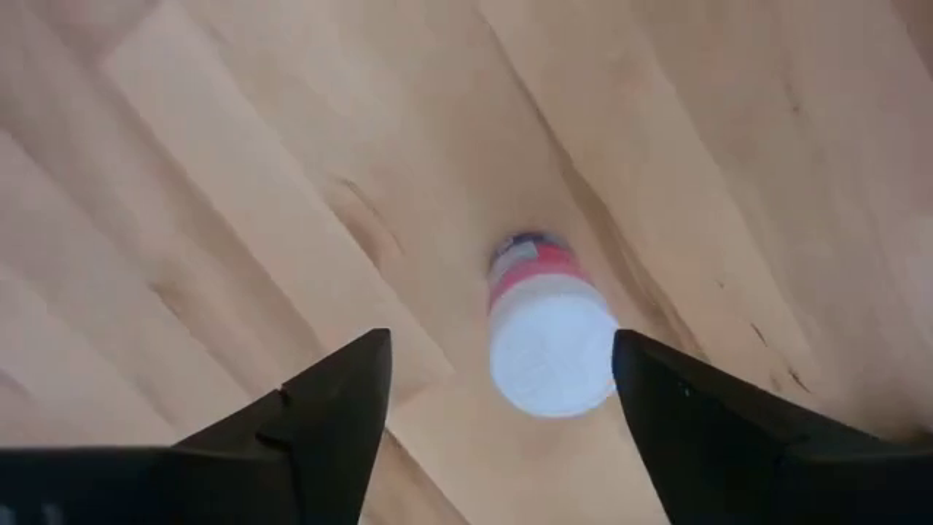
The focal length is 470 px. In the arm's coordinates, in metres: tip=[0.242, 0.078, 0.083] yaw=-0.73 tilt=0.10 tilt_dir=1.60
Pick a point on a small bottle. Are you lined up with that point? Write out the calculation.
Small bottle: at (547, 343)
Going straight down, the gripper lands at: (507, 309)
Gap right in the picture ≈ 0.010 m
Gap up in the picture ≈ -0.008 m
Picture right, in the arm's axes = (cos(yaw), sin(yaw)) = (cos(-0.73), sin(-0.73)) = (0.745, -0.667)
Picture up, in the arm's axes = (-sin(yaw), cos(yaw)) = (0.667, 0.745)
Move = gap right × picture right + gap up × picture up = 0.010 × (0.745, -0.667) + (-0.008) × (0.667, 0.745) = (0.002, -0.013) m
Goal = tip + move = (0.242, 0.078) + (0.002, -0.013) = (0.244, 0.065) m
Length of the move = √(0.002² + (-0.013)²) = 0.013 m
Lined up (within 0.02 m)? 0.013 < 0.02, so yes
